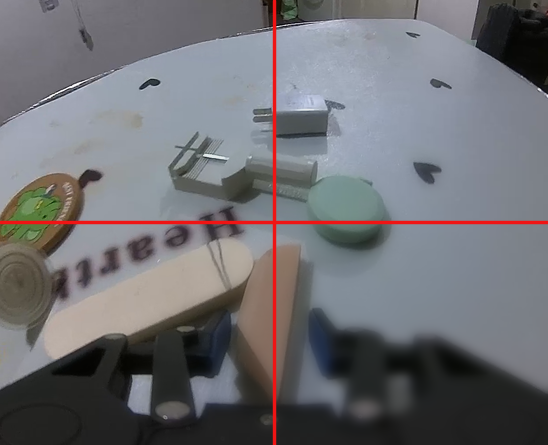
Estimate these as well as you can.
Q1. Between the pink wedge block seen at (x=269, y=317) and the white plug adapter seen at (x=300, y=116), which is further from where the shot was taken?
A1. The white plug adapter

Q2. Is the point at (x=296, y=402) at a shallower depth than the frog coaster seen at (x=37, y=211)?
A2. Yes

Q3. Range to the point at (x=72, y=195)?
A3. Approximately 9.1 in

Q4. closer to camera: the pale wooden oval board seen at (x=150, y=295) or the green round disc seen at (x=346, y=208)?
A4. The pale wooden oval board

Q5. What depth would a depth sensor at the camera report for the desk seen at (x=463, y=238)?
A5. Approximately 7.6 in

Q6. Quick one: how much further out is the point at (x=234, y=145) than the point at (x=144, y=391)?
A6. Approximately 4.1 in

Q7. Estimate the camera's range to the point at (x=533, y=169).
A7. Approximately 9.3 in

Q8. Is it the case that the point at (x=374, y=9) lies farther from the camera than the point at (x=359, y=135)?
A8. Yes

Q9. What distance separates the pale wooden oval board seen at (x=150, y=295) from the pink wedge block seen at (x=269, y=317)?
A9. Approximately 2.6 in

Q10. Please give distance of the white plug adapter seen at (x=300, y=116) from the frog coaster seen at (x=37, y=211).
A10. Approximately 9.2 in

